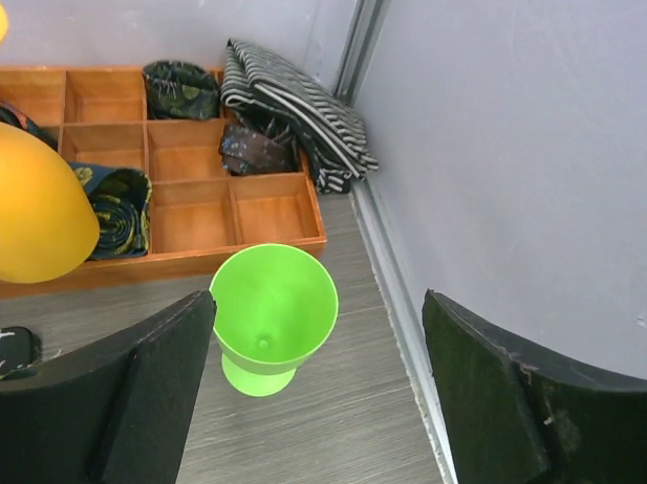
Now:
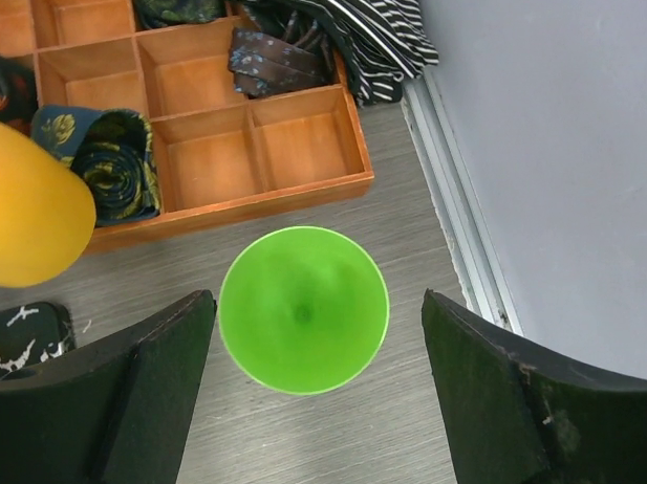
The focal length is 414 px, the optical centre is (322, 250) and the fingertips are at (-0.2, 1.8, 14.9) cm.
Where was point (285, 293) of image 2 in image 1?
[251, 318]
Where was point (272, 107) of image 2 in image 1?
[248, 185]
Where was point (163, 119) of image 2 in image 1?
[159, 183]
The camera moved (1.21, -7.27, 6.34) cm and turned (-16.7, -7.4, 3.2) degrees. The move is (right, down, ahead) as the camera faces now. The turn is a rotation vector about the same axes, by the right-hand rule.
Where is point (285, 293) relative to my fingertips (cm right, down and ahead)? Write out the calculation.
Same point in image 1: (251, 318)
Lens distortion: small
Without the rotation = (251, 318) rotated by (16.7, 7.4, -3.2) degrees = (306, 199)
Shift in y = 199 - 293 = -94 px
Pixels from centre = 199 - 250 = -51 px
Depth = (focal length · move down - pixels from centre · move ahead) / shift = (414 · (-7.27) - (-51) · 6.34) / (-94) = (-3009.78 - (-323.34)) / (-94) = -2686.44 / (-94) = 28.6 cm
Right of the camera = (x - centre x) · depth / focal length = (285 - 322) · 28.6 / 414 = -2.6 cm
Down from the camera = (y - centre y) · depth / focal length = (293 - 250) · 28.6 / 414 = 3.0 cm
From the fingertips = (right, down, depth) - fingertips = (-2.6, 3.0, 28.6) - (-0.2, 1.8, 14.9) = (-2.4, 1.2, 13.7) cm
If I closed now, would that point be between the fingertips? no
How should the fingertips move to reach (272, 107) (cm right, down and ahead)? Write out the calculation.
Same point in image 1: (248, 185)
Lens distortion: small
Without the rotation = (248, 185) rotated by (16.7, 7.4, -3.2) degrees = (291, 57)
Shift in y = 57 - 107 = -50 px
Pixels from centre = 57 - 250 = -193 px
Depth = (focal length · move down - pixels from centre · move ahead) / shift = (414 · (-7.27) - (-193) · 6.34) / (-50) = (-3009.78 - (-1223.62)) / (-50) = -1786.16 / (-50) = 35.7 cm
Right of the camera ≈ -4.4 cm
Down from the camera ≈ -12.5 cm
From the fingertips = (right, down, depth) - fingertips = (-4.4, -12.5, 35.7) - (-0.2, 1.8, 14.9) = (-4.2, -14.3, 20.8) cm
If I closed now, would that point be between the fingertips? no
